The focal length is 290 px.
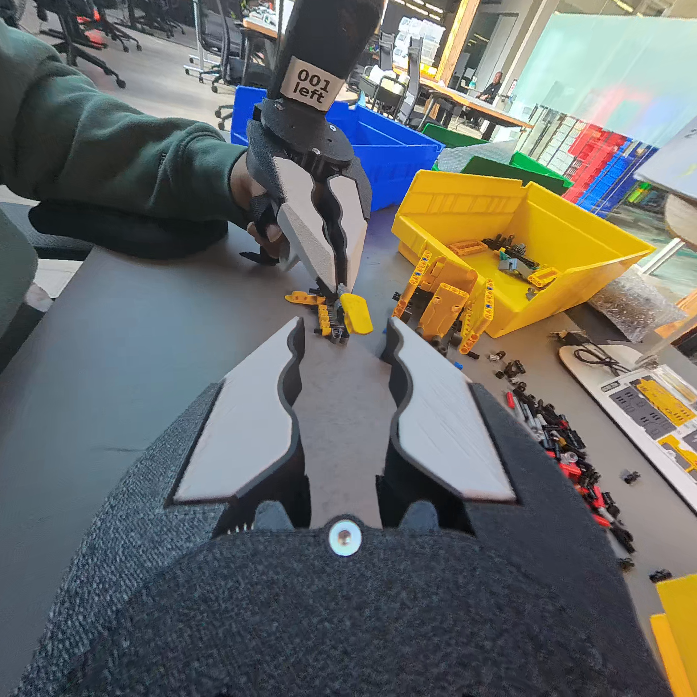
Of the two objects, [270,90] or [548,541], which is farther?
[270,90]

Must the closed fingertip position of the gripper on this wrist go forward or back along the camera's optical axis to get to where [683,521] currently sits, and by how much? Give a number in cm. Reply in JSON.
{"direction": "forward", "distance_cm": 8.1}

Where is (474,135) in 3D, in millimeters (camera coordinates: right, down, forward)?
(1703, -2887, 3959)

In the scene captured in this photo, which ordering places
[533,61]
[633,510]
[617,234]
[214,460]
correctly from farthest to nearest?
[533,61], [617,234], [633,510], [214,460]

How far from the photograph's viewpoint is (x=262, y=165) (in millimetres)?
183

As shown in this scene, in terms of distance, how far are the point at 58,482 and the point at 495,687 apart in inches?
7.92

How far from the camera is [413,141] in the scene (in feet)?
1.799

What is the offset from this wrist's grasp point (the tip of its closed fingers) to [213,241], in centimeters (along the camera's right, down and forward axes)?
(-14.8, -10.2, 16.7)

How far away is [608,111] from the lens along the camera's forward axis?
3.545m

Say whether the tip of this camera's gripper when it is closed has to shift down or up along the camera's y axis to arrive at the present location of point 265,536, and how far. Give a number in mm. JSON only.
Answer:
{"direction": "down", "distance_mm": 48}

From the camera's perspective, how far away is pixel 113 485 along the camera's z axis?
0.154m

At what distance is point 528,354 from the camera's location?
1.094ft

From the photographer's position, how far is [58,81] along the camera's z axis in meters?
0.250

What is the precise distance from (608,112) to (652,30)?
2.319ft

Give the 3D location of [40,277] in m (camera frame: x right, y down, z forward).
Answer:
(-0.263, -0.061, 0.250)

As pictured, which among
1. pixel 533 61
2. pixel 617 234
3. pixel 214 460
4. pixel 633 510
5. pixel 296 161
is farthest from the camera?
pixel 533 61

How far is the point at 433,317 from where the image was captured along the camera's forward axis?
24.0 centimetres

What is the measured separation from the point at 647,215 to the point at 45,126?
7.144 metres

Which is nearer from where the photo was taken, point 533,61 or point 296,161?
point 296,161

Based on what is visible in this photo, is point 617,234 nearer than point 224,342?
No

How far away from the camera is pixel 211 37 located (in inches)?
119.20

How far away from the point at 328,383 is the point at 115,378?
14.4cm

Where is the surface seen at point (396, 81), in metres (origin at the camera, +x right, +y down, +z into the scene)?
(0.333, -1.837, 2.010)

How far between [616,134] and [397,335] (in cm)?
554.7

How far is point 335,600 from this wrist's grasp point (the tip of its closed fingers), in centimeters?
12.1

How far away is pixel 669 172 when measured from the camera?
0.276 meters
